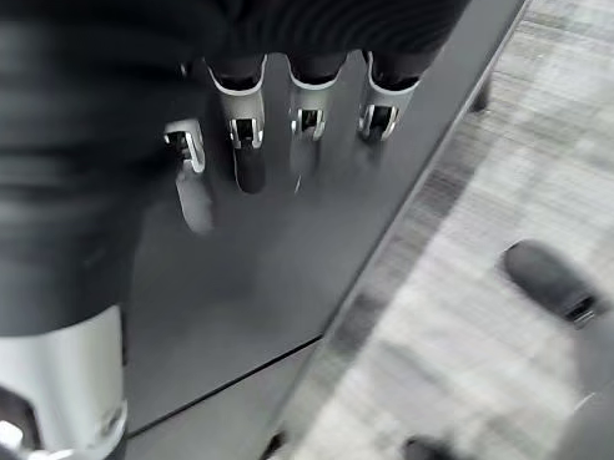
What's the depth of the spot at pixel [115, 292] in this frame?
2.5 in.
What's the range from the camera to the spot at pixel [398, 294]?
25.3 in.
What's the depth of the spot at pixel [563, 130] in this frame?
22.5 in.
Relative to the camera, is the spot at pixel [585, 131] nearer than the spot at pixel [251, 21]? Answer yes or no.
No.
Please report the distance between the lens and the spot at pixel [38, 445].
2.5 in.
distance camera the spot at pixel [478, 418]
22.6 in.
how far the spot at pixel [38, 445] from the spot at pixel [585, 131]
26.2 in.
